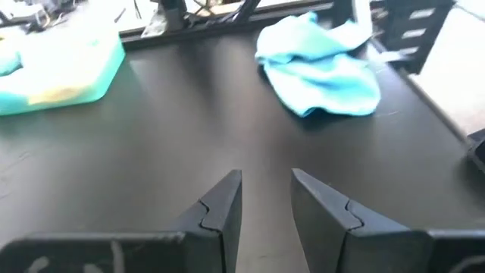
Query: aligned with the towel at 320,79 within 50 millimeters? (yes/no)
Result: No.
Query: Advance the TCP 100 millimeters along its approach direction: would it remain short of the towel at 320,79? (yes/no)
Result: Yes.
